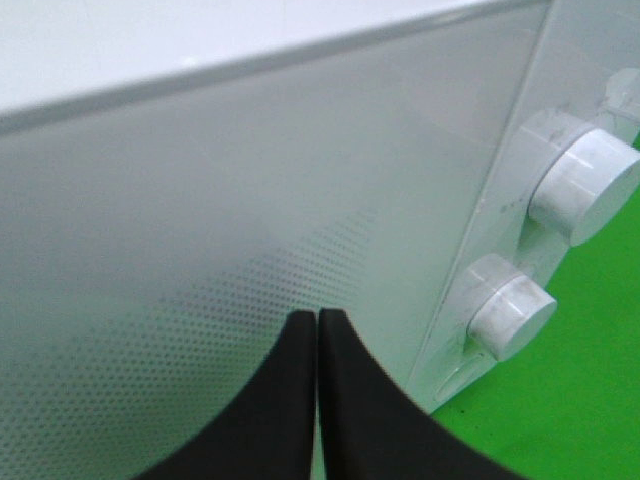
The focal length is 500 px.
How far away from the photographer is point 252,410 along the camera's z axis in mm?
78

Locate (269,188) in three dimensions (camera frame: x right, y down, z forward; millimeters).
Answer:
(-11, -11, 109)

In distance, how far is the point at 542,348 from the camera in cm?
36.9

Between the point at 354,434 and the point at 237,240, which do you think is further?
the point at 237,240

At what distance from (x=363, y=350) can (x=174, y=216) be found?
45 millimetres

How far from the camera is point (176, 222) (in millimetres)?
99

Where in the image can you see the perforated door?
(229, 260)

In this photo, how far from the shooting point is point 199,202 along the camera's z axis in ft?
0.327

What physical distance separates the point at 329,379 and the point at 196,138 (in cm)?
5.1

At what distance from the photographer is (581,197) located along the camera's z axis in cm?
19.7

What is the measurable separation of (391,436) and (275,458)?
16mm

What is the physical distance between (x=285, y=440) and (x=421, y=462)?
0.060ft

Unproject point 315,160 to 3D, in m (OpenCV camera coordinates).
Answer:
(-0.001, -0.018, 0.114)

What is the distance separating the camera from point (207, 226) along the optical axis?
0.104 meters

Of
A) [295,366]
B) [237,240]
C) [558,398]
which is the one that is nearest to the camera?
[295,366]

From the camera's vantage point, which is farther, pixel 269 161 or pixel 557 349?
pixel 557 349

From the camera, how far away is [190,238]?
103mm

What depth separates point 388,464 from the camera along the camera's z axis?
0.206 ft
